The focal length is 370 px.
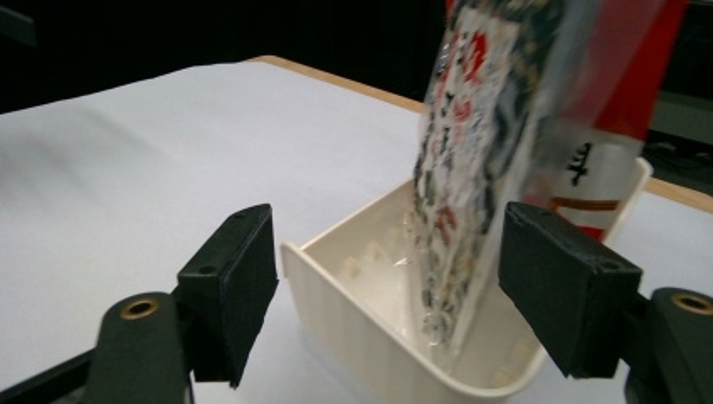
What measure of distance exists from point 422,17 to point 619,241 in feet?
4.750

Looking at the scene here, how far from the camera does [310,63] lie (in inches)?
65.79

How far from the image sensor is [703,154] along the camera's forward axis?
1.613m

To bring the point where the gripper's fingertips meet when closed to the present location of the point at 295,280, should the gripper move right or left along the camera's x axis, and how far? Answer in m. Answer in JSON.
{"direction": "left", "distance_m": 0.043}

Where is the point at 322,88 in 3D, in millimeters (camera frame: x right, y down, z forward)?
(-56, -185, 597)

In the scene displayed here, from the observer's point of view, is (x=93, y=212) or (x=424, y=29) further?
(x=424, y=29)

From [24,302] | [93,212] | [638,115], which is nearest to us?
[638,115]

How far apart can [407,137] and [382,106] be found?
0.322 ft

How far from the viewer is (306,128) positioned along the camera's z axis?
0.485 m

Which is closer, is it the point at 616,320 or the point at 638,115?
the point at 616,320

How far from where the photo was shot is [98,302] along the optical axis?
10.47 inches

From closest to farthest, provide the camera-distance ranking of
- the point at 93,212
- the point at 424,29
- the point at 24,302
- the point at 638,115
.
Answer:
the point at 638,115 < the point at 24,302 < the point at 93,212 < the point at 424,29

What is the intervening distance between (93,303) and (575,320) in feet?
1.010

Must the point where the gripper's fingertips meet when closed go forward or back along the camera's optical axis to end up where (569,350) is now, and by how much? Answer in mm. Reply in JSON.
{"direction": "back", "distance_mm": 39}

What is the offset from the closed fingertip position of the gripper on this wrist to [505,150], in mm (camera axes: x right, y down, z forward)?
(49, -26, 29)

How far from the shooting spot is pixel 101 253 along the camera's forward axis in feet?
0.996

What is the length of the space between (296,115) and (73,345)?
36.7cm

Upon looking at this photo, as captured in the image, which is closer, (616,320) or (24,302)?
(616,320)

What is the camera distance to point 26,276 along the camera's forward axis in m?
0.284

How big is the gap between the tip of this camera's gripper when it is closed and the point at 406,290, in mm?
172

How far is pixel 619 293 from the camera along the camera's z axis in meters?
0.067

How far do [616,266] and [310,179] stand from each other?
1.118 ft

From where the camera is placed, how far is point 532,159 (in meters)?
0.131

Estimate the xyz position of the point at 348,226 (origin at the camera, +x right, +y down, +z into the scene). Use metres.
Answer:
(-0.005, 0.017, 0.262)

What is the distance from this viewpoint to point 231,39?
4.554 ft

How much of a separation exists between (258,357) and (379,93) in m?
0.488

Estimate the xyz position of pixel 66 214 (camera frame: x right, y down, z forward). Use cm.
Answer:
(-27.4, 1.2, 34.3)
